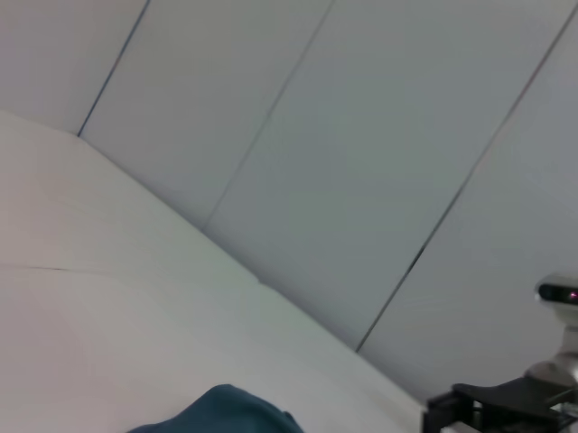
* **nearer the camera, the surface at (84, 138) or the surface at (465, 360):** surface at (465, 360)
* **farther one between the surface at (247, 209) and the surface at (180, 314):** surface at (247, 209)
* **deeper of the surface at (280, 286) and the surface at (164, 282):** surface at (280, 286)
